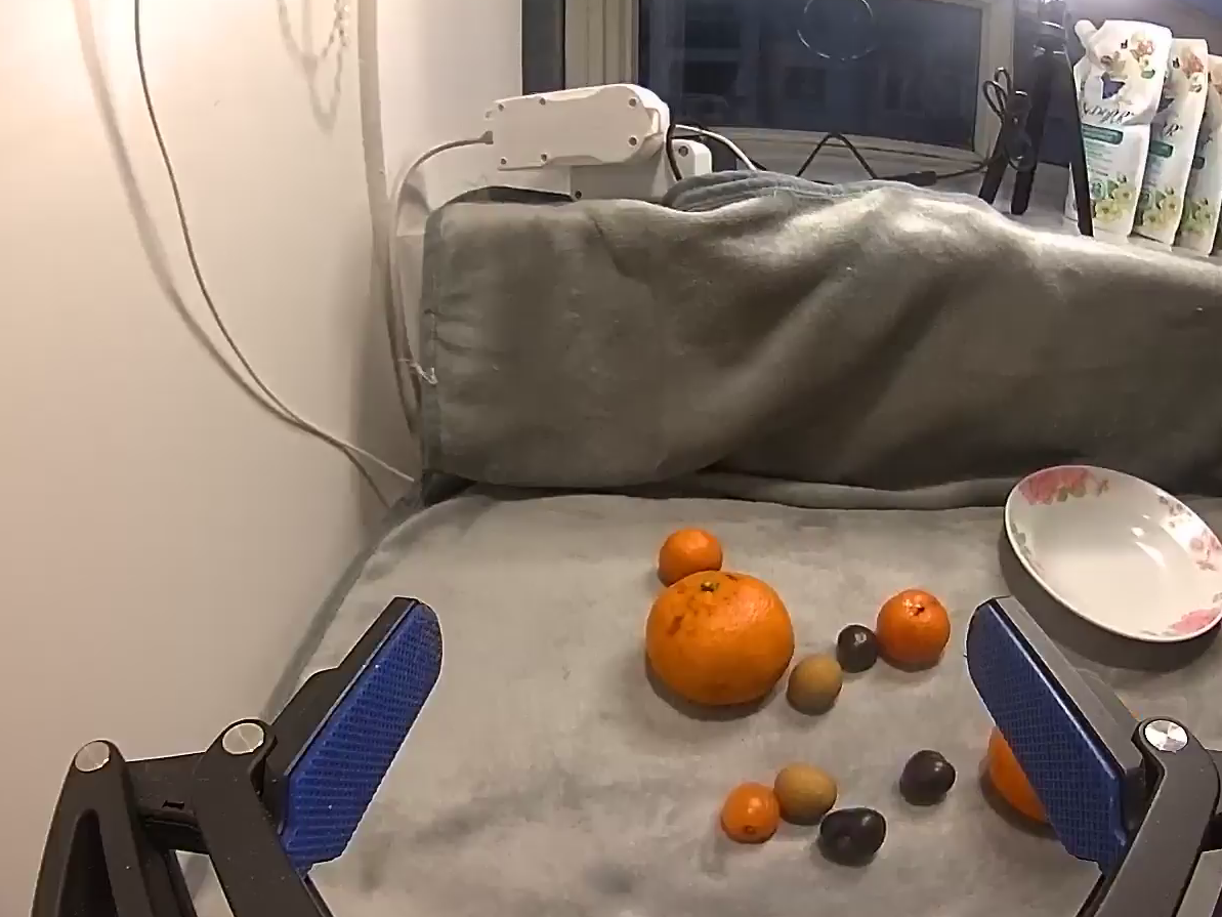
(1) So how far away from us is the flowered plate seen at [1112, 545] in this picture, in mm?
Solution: Around 377 millimeters.
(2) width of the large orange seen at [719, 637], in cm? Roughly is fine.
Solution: About 7 centimeters.
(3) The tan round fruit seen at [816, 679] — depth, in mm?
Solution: Looks like 281 millimeters.
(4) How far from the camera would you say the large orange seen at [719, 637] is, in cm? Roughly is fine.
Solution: It's roughly 27 centimeters from the lens.
